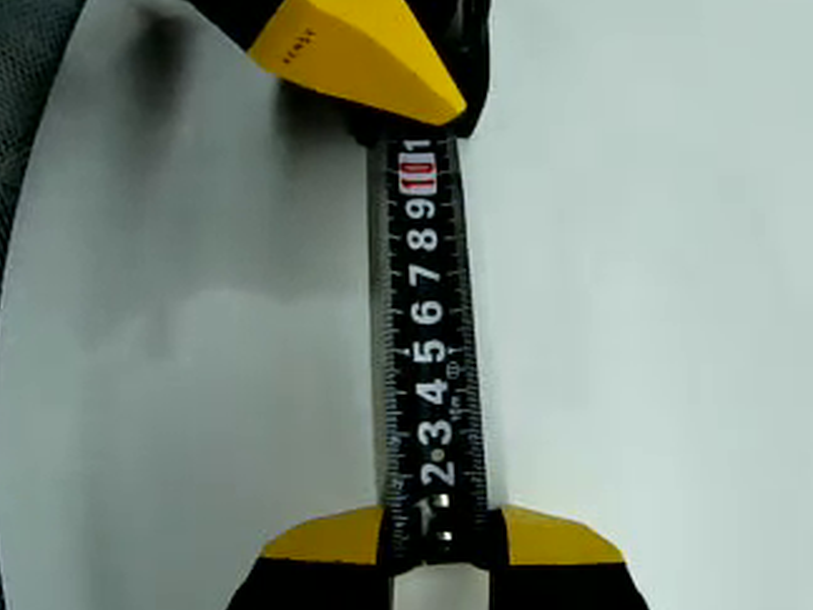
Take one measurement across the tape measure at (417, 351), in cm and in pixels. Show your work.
Physical size: about 2.4 cm
Edges: (374, 353), (474, 349)
Size in pixels = sqrt((474 - 374)^2 + (353 - 349)^2) = 100 px
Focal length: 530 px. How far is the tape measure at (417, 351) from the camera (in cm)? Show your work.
Distance from the camera = focal length * physical size / size in pixels = 530 * 2.4 / 100 = 12.7 cm
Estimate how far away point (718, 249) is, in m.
0.155
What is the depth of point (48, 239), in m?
0.158
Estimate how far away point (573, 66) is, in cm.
17.9
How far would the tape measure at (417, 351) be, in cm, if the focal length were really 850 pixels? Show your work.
Distance from the camera = focal length * physical size / size in pixels = 850 * 2.4 / 100 = 20.4 cm
